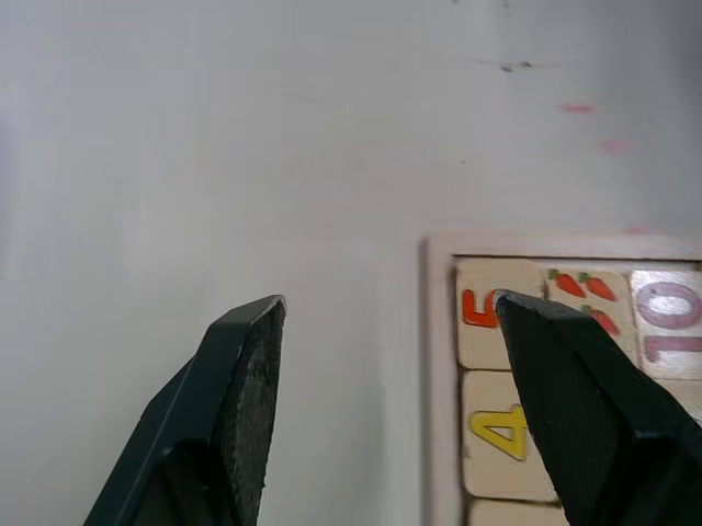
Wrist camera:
Using depth, how far is the point at (x=242, y=454) from the point at (x=236, y=397), in mm? Answer in JSON.
Answer: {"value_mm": 9}
what depth is the point at (x=380, y=255) at
Report lengths in mm. Answer in JSON.
Answer: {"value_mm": 154}
How far does the point at (x=242, y=454) lie from the point of view of this shot, in mm? Answer in JSON.
Answer: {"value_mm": 64}
Along the camera's viewing axis, how much farther is the point at (x=470, y=335) than the point at (x=236, y=397), in mm? Answer in JSON.
Answer: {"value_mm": 80}
Length of the straight line joining the point at (x=519, y=88) and the point at (x=380, y=255), in mm? Answer in JSON.
Answer: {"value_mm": 91}
What's the depth to the point at (x=519, y=88), in mm? Answer in JSON.
Answer: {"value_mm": 173}
Given 80 mm, is the point at (x=509, y=264) nearer the camera than that? Answer in JSON.
Answer: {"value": false}
How much distance separates the camera from the point at (x=601, y=239), in mm? Answer in JSON.
Answer: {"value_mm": 151}
